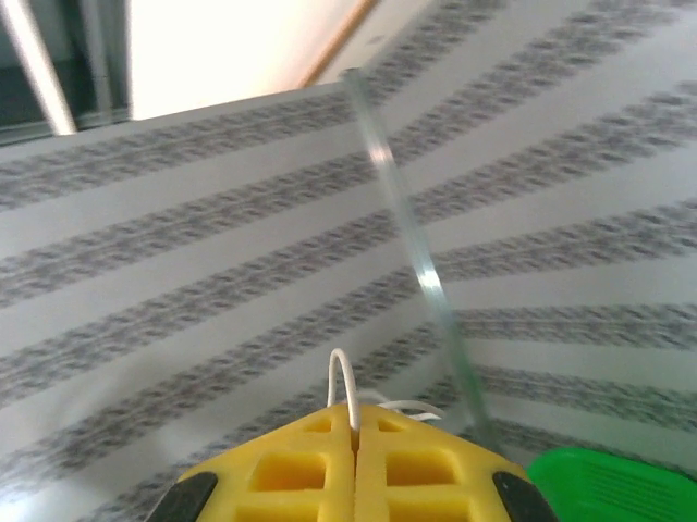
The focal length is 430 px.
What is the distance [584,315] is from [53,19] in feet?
12.820

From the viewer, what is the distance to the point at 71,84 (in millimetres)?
3415

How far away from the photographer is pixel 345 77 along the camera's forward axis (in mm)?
907

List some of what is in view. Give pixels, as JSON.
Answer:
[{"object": "white cable", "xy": [352, 397]}]

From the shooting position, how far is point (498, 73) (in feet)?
2.164

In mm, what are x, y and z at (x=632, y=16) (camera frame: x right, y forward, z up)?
(332, 496, 292)

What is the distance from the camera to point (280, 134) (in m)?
0.838

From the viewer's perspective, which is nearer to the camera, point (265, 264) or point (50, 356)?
point (50, 356)

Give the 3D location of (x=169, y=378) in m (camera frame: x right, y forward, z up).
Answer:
(-0.300, 0.713, -0.190)

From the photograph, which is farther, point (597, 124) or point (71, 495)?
point (71, 495)

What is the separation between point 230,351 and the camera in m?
0.762

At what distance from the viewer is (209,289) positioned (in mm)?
755

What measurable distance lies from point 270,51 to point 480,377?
2.781m

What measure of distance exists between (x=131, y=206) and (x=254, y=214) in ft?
0.681

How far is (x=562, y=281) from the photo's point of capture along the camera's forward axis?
2.297ft

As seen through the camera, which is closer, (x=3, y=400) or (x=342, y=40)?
(x=3, y=400)

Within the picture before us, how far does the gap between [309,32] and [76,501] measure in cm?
296.9

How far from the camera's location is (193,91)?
3.126 m
